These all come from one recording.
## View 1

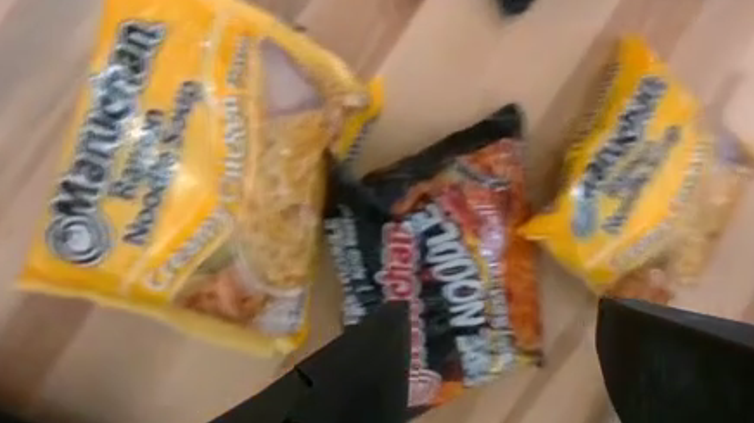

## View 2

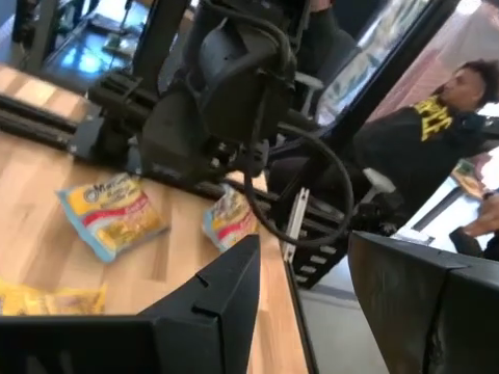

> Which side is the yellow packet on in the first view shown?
left
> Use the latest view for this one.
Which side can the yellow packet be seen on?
left
